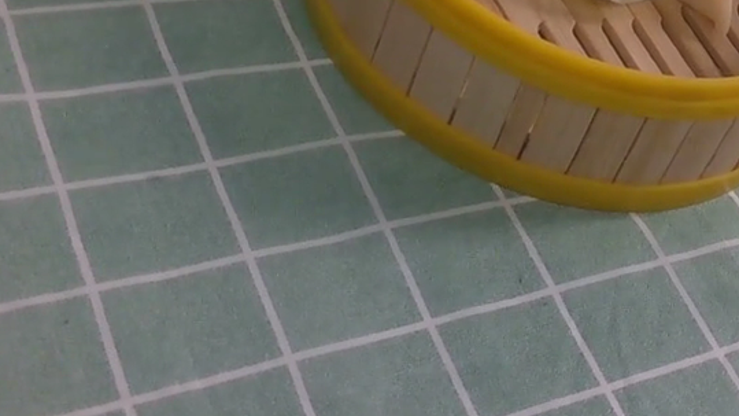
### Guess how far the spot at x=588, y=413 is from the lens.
41.0 cm.

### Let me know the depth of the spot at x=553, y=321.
43.1 cm.

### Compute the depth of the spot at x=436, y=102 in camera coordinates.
44.8 cm.

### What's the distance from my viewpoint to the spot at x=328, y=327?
40.8 cm.

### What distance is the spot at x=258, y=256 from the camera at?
42.0 cm.

